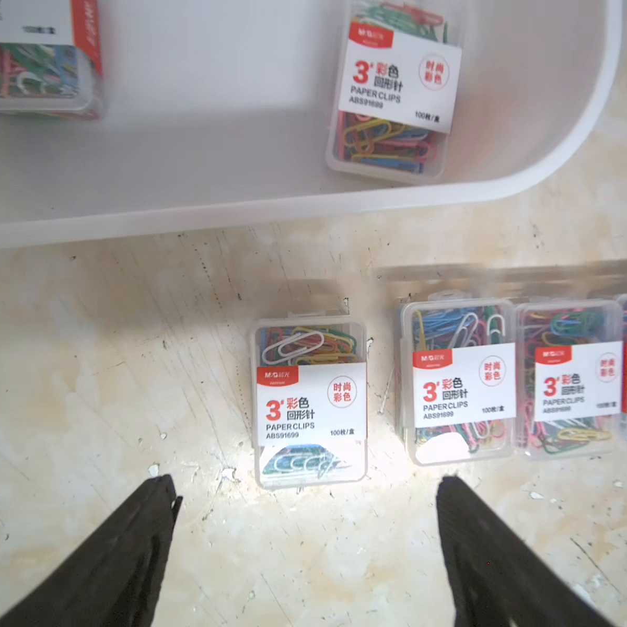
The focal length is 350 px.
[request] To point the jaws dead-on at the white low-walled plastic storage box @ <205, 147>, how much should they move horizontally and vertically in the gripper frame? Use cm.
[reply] 4.1 left; 7.5 up
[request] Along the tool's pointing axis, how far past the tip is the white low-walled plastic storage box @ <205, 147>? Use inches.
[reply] 4.2
